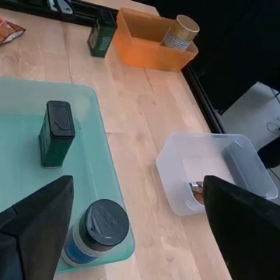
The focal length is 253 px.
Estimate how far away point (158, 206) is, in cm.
39.7
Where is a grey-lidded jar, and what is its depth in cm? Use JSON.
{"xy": [96, 231], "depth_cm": 22.4}
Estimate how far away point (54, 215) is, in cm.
8.1
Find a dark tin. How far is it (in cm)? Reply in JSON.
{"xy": [57, 132], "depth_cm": 30.4}
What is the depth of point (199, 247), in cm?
38.4
